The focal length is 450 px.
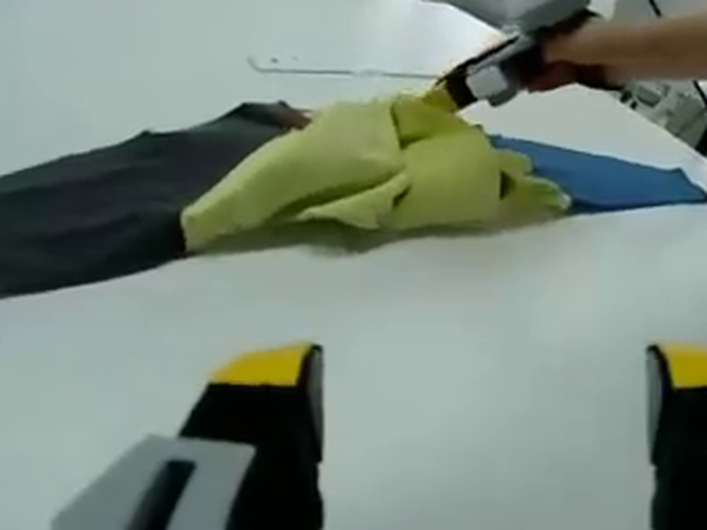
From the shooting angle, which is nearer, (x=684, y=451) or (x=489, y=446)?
(x=684, y=451)

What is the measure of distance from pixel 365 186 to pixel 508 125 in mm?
310

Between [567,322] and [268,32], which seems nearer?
[567,322]

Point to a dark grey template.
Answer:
(19, 228)

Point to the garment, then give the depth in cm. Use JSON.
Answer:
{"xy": [367, 175], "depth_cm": 29.5}

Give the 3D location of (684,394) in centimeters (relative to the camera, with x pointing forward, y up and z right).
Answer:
(7.7, -3.4, 7.0)

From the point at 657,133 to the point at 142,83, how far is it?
844 millimetres

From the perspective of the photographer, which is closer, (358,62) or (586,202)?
(586,202)

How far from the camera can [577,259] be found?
323 mm

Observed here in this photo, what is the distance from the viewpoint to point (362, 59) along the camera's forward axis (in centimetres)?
58.1

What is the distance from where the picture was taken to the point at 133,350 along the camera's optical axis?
0.208 metres

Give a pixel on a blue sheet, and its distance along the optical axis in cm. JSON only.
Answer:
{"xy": [619, 175], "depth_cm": 46.5}

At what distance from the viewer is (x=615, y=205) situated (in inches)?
16.04

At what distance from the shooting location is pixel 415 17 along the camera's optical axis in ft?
2.853

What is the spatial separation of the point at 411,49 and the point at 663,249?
1.700 ft

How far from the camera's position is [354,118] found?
309 mm

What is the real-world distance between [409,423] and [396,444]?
0.014 metres

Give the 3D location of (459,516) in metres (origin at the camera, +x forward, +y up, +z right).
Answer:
(0.175, -0.116, 0.038)

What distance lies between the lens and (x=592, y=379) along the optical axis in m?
0.239

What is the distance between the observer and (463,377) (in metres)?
0.231
